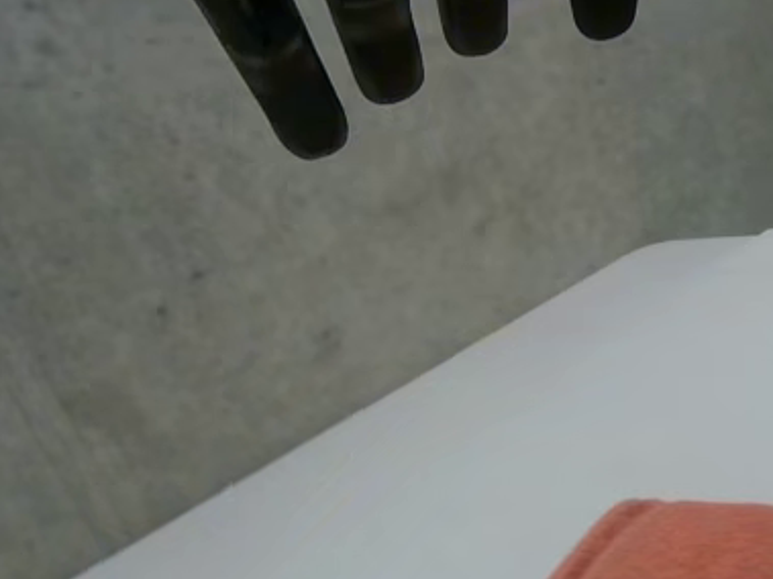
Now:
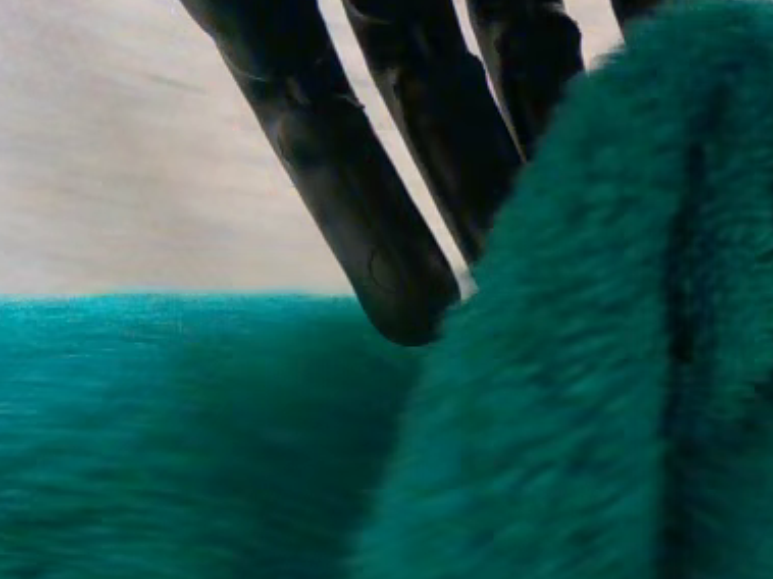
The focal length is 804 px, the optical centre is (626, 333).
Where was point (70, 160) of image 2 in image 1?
out of view
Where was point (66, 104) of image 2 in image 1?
out of view
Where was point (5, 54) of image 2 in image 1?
out of view
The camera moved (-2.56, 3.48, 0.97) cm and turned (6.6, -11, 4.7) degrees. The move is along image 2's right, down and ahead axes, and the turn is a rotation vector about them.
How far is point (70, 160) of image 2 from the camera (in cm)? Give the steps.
Match in image 1: out of view, so can't triangulate
Depth ≈ 55.6 cm
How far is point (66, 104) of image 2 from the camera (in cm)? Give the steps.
Match in image 1: out of view, so can't triangulate
Depth ≈ 55.8 cm
